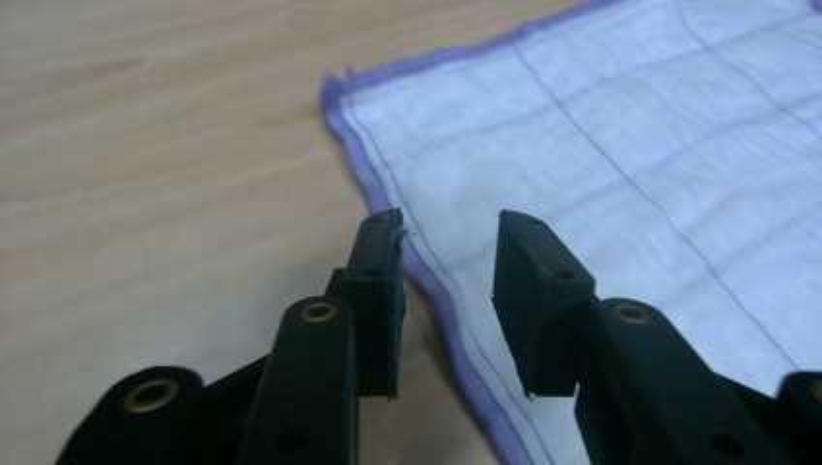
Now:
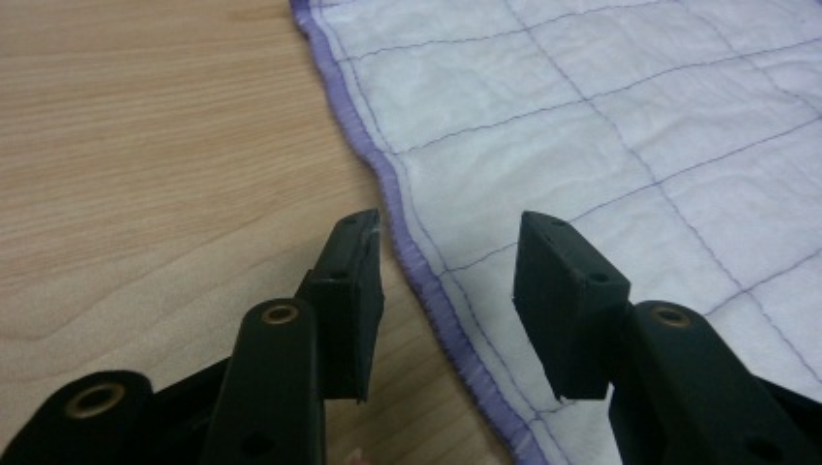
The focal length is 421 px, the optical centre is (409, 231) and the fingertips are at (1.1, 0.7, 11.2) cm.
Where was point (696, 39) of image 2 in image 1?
[733, 94]
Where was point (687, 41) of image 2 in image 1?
[723, 97]
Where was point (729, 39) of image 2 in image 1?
[767, 89]
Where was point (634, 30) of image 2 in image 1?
[668, 91]
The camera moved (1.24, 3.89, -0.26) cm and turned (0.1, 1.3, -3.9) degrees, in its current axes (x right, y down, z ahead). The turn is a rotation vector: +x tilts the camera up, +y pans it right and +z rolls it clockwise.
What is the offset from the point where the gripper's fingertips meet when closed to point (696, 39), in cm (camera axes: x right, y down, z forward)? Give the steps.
Match in image 1: (733, 94)
Lens distortion: small
Corrected for the turn = (733, 94) rotated by (-0.1, -1.3, 3.9) degrees = (726, 119)
Shift in y = 119 - 39 = 80 px
Pixels from centre = 119 - 231 = -112 px
Depth = (focal length × move down - pixels from centre × move ahead) / shift = (421 × 3.89 - (-112) × (-0.26)) / 80 = (1637.69 - 29.12) / 80 = 1608.57 / 80 = 20.1 cm
Right of the camera ≈ 13.9 cm
Down from the camera ≈ -9.3 cm
From the fingertips = (right, down, depth) - fingertips = (13.9, -9.3, 20.1) - (1.1, 0.7, 11.2) = (12.8, -10.0, 8.9) cm
Between the fingers? no
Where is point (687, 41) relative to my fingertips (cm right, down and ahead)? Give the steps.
Match in image 1: (723, 97)
Lens distortion: small
Corrected for the turn = (723, 97) rotated by (-0.1, -1.3, 3.9) degrees = (716, 121)
Shift in y = 121 - 41 = 80 px
Pixels from centre = 121 - 231 = -110 px
Depth = (focal length × move down - pixels from centre × move ahead) / shift = (421 × 3.89 - (-110) × (-0.26)) / 80 = (1637.69 - 28.6) / 80 = 1609.09 / 80 = 20.1 cm
Right of the camera ≈ 13.4 cm
Down from the camera ≈ -9.2 cm
From the fingertips = (right, down, depth) - fingertips = (13.4, -9.2, 20.1) - (1.1, 0.7, 11.2) = (12.3, -9.9, 8.9) cm
Between the fingers? no
